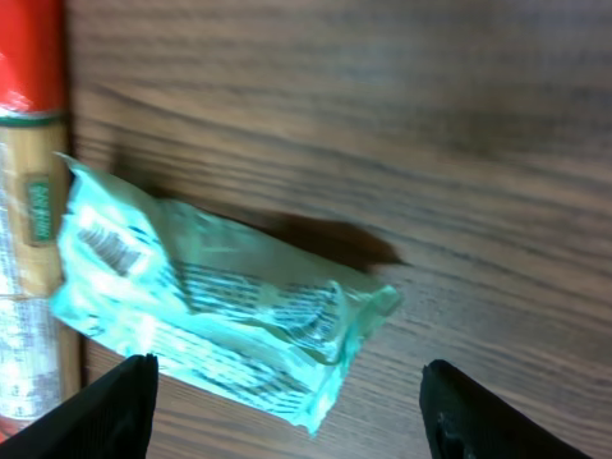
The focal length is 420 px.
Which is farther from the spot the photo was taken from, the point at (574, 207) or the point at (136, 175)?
The point at (136, 175).
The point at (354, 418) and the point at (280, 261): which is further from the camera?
The point at (354, 418).
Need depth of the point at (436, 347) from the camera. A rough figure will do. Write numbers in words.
Sixteen centimetres.
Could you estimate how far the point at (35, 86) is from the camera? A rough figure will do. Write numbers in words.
Fourteen centimetres.
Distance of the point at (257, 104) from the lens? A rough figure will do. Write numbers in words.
Fourteen centimetres.
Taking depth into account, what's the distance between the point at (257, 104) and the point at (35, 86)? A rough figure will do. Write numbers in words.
Eight centimetres.
